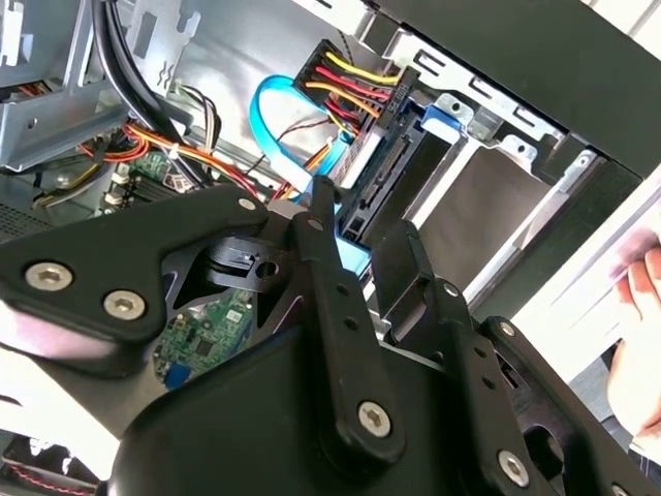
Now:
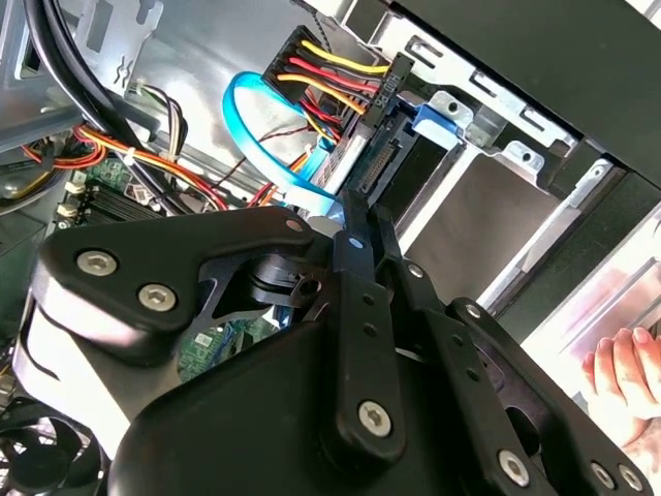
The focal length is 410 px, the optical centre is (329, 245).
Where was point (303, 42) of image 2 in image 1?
[327, 54]
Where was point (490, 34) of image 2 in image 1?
[485, 47]
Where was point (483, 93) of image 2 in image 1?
[481, 96]
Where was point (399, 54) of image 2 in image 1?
[407, 67]
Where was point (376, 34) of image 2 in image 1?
[389, 48]
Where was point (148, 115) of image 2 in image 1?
[183, 111]
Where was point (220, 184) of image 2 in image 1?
[248, 173]
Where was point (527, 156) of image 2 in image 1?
[522, 148]
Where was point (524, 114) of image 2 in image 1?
[516, 113]
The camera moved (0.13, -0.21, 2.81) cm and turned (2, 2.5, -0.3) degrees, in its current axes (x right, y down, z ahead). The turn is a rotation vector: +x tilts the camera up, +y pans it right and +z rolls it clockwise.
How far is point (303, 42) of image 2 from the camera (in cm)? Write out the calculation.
In image 1: (327, 54)
Lens distortion: small
With the camera's turn undone = (327, 54) rotated by (-2, -2.5, 0.3) degrees = (310, 71)
Parallax in y = 71 - 42 = 29 px
Pixels from centre = 71 - 245 = -174 px
Depth = (focal length * move down - pixels from centre * move ahead) / parallax = (410 * (-0.21) - (-174) * 2.81) / 29 = (-86.1 - (-488.94)) / 29 = 402.84 / 29 = 13.9 cm
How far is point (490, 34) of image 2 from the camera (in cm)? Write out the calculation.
In image 1: (485, 47)
Lens distortion: small
With the camera's turn undone = (485, 47) rotated by (-2, -2.5, 0.3) degrees = (464, 68)
Parallax in y = 68 - 34 = 34 px
Pixels from centre = 68 - 245 = -177 px
Depth = (focal length * move down - pixels from centre * move ahead) / parallax = (410 * (-0.21) - (-177) * 2.81) / 34 = (-86.1 - (-497.37)) / 34 = 411.27 / 34 = 12.1 cm
